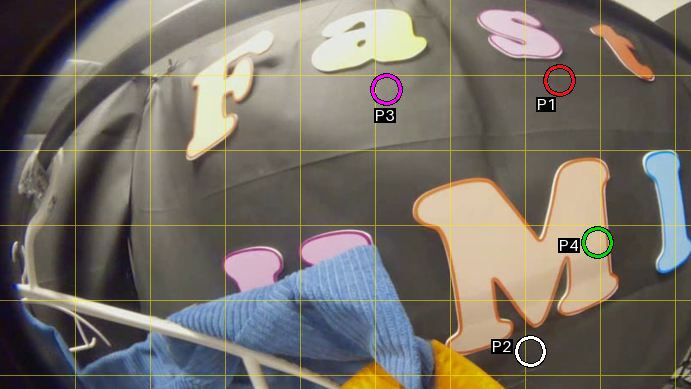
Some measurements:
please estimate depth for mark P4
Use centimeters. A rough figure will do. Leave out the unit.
29
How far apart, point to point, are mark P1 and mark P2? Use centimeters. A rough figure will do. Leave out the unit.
59
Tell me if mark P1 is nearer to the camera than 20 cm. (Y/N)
N
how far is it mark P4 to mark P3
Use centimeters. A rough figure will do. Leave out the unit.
47
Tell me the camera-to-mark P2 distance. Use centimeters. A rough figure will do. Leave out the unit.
29
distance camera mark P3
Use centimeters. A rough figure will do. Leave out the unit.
44
